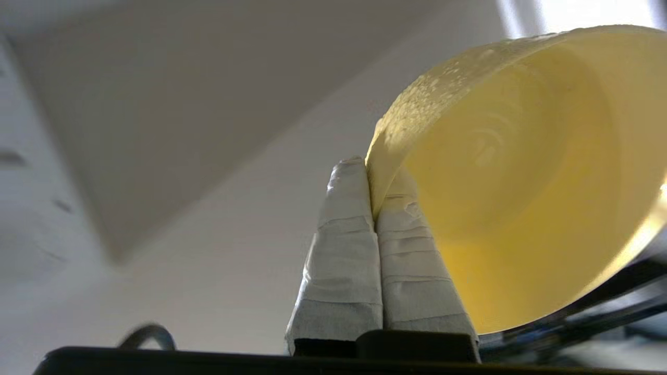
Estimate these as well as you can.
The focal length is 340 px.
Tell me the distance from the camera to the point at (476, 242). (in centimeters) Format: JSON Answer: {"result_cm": 20.0}
